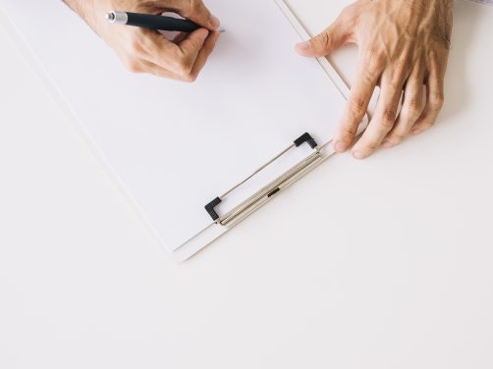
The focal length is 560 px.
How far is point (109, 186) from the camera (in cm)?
62.5
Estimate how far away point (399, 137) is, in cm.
63.4
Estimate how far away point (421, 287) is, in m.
0.621
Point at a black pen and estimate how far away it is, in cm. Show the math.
Position in the image: (153, 22)
Endpoints: (106, 16), (223, 30)
Size in pixels = √((223 - 106)² + (30 - 16)²) = 118 px
True size ≈ 12.0 cm
Distance from the camera = focal length · true size / size in pixels = 560 · 12.0 / 118 = 56.9 cm
